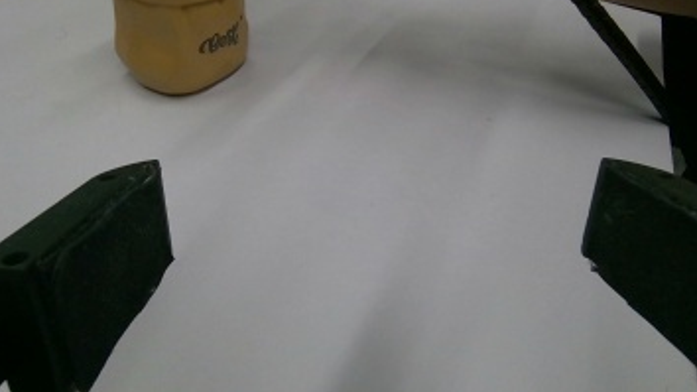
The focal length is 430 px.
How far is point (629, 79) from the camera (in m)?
0.358
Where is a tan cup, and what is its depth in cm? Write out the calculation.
Position in the image: (180, 26)
Endpoints: (115, 17), (245, 13)
Apparent size = √((245 - 115)² + (17 - 13)²) = 130 px
Actual size ≈ 7.4 cm
Depth = focal length · actual size / apparent size = 430 · 7.4 / 130 = 24.5 cm
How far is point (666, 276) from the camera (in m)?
0.074
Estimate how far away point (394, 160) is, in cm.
25.2
